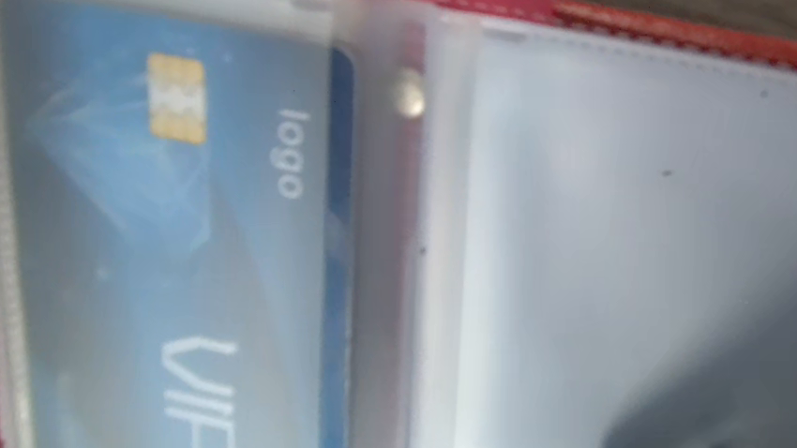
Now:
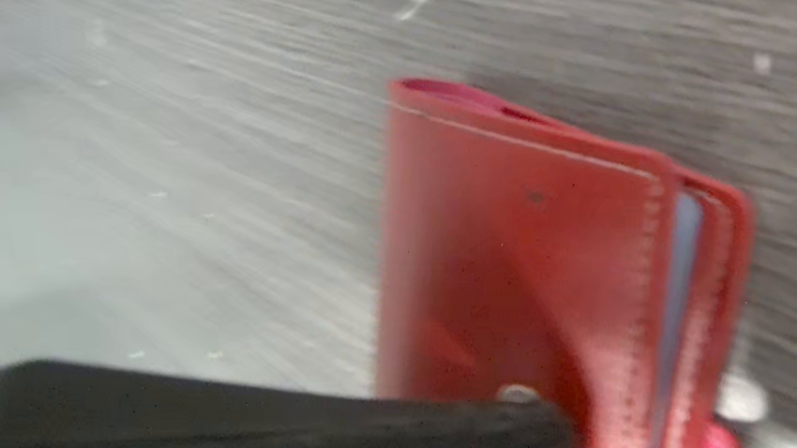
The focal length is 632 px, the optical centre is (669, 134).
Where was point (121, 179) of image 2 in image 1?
out of view
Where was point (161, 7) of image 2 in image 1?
out of view
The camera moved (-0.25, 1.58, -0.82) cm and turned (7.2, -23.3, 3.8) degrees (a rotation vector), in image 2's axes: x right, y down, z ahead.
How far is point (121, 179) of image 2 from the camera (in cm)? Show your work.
Same point in image 1: out of view, so can't triangulate
Estimated depth: about 23.8 cm
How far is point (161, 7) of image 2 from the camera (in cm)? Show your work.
Same point in image 1: out of view, so can't triangulate
Estimated depth: about 20.5 cm
